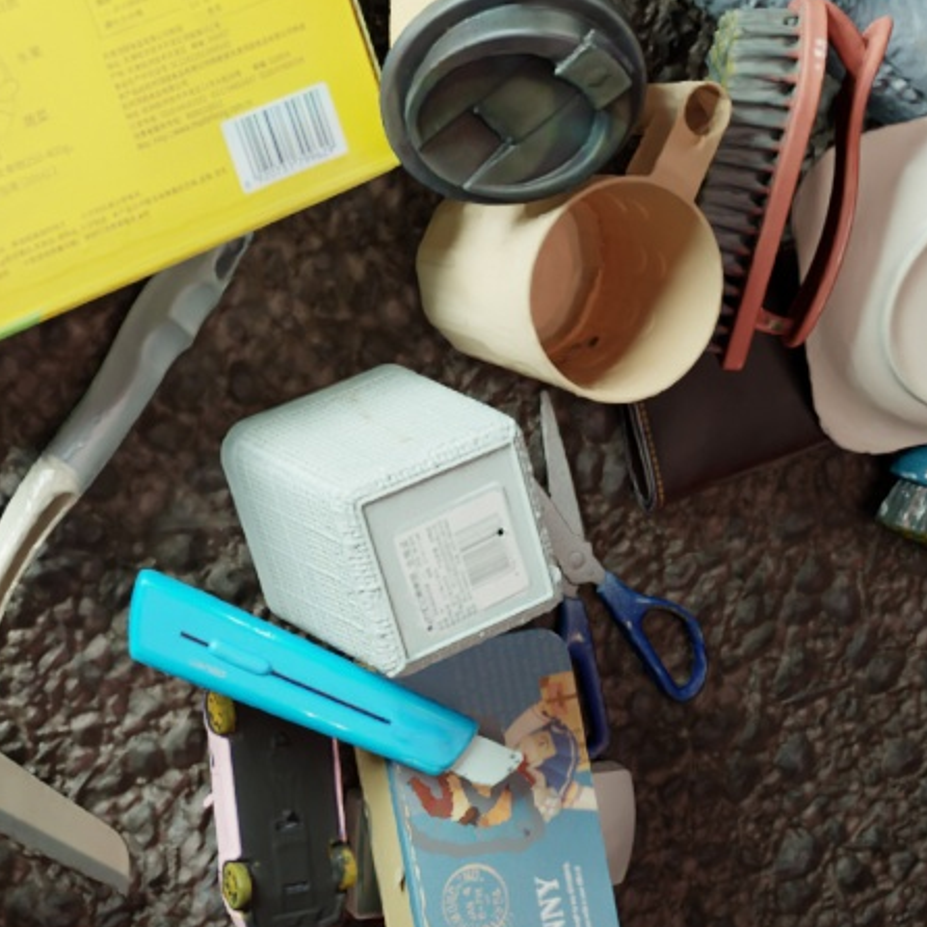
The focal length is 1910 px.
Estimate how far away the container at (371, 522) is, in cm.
73.3
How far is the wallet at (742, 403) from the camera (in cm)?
83.9
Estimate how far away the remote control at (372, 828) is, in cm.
83.4
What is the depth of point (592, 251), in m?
0.701
